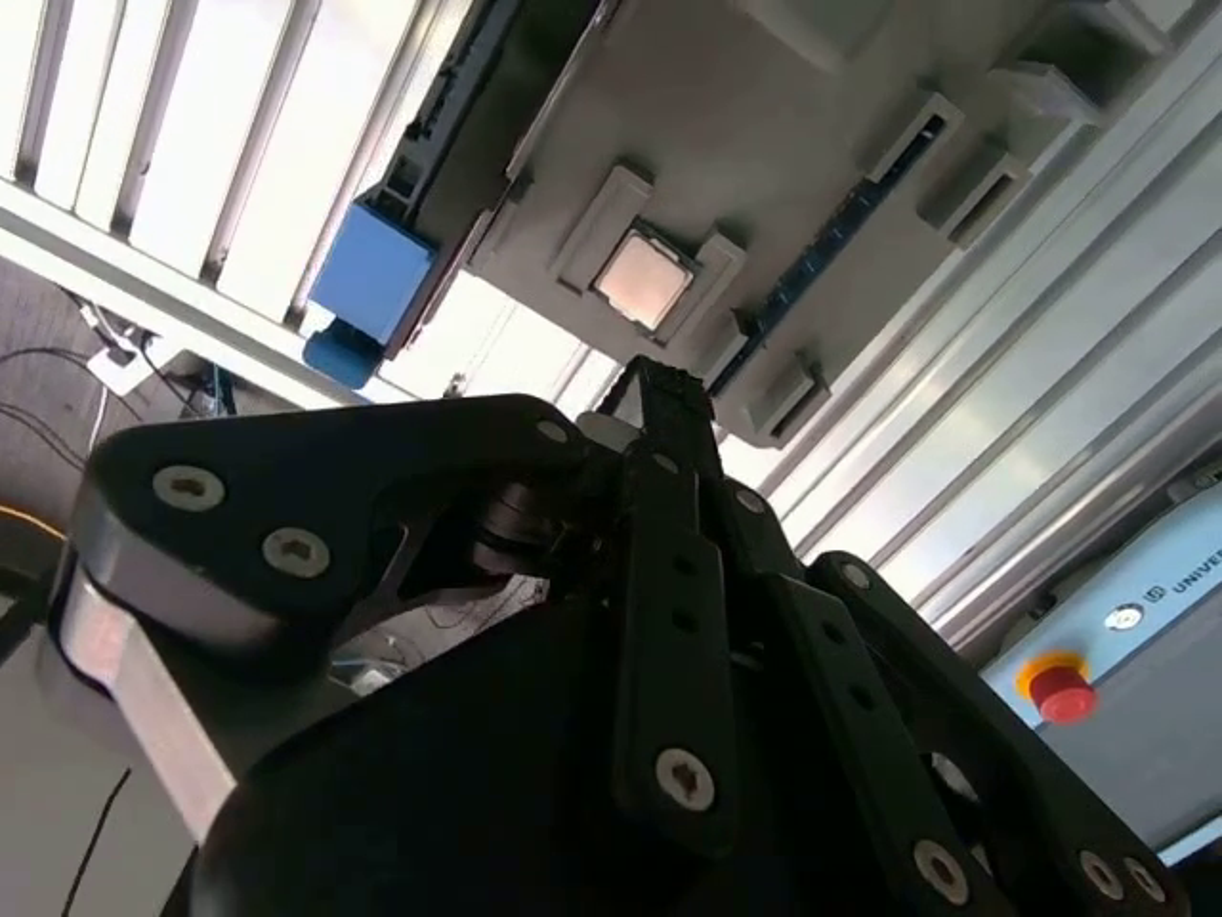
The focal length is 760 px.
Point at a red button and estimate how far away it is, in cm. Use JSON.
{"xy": [1062, 696], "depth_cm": 38.3}
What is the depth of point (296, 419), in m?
0.09
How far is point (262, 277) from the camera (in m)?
0.34
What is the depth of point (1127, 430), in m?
0.37
